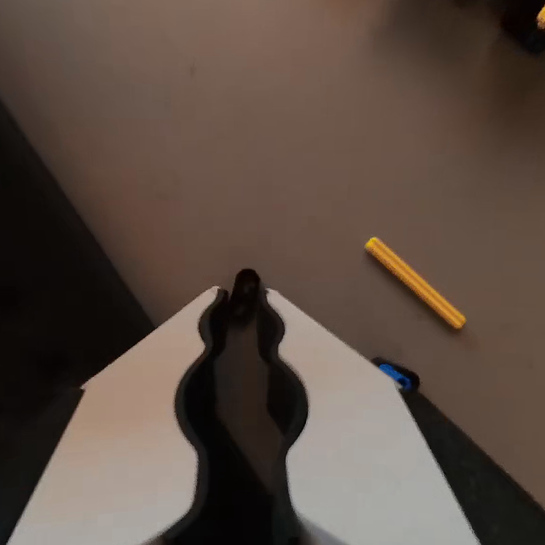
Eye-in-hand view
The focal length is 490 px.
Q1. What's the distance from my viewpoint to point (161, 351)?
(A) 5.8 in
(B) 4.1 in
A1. B

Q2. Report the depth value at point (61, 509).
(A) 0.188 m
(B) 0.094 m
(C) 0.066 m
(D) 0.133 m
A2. C

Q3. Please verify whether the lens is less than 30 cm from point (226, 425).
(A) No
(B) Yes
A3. B

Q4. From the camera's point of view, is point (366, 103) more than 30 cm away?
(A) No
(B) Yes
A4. A

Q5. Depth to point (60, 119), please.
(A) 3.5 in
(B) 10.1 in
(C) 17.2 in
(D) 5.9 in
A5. D

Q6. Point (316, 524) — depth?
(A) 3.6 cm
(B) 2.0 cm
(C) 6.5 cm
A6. C

